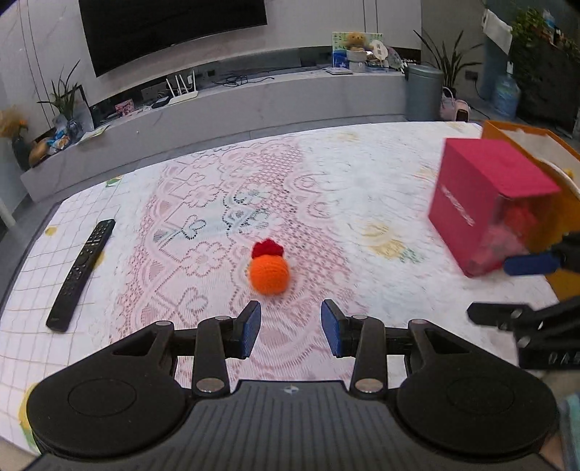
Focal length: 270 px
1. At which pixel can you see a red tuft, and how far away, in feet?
(267, 248), 0.9 ft
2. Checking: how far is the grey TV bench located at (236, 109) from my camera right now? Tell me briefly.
Close to 4.8 ft.
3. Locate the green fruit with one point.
There isn't a green fruit in this view.
